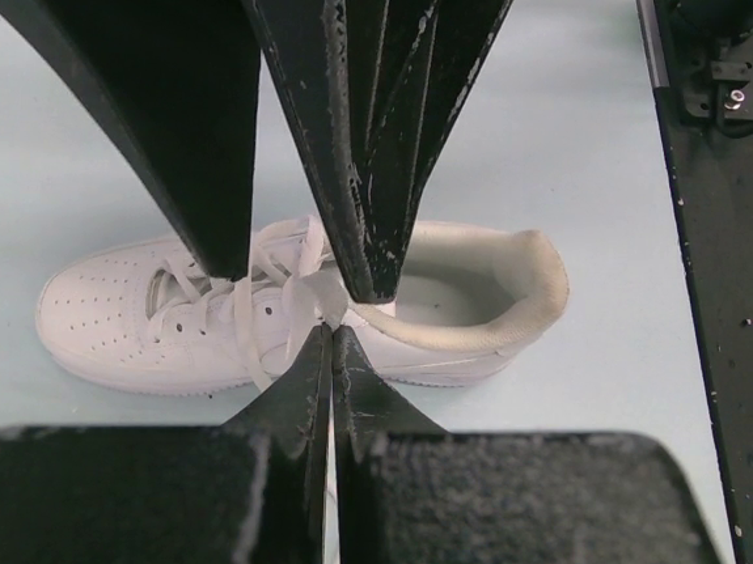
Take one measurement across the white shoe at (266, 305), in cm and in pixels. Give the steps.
Actual size ≈ 26.9 cm
Opposite edges: (36, 313), (568, 295)
Apparent size = √((568 - 36)² + (313 - 295)²) = 532 px
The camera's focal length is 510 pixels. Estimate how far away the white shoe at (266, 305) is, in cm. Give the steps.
Depth = focal length × actual size / apparent size = 510 × 26.9 / 532 = 25.8 cm
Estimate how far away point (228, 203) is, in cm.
14.8
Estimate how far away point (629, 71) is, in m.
0.399
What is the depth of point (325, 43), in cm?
8.0
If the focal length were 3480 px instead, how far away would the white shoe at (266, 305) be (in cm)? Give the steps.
Depth = focal length × actual size / apparent size = 3480 × 26.9 / 532 = 176.0 cm
